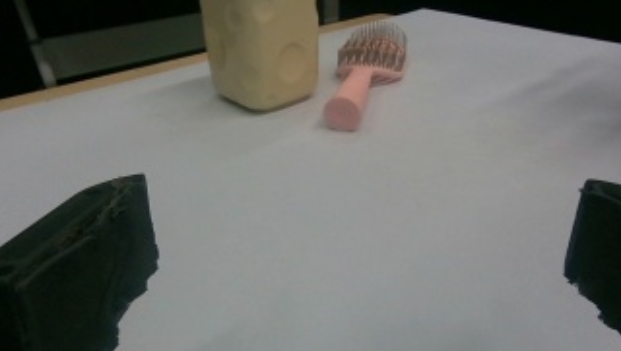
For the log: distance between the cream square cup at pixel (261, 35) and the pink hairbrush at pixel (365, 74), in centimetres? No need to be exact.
11
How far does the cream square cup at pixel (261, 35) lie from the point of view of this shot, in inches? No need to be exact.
13
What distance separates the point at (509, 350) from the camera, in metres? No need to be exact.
0.17
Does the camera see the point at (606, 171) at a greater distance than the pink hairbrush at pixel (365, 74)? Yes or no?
no
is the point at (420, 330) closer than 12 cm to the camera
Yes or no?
no
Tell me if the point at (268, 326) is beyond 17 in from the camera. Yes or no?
no
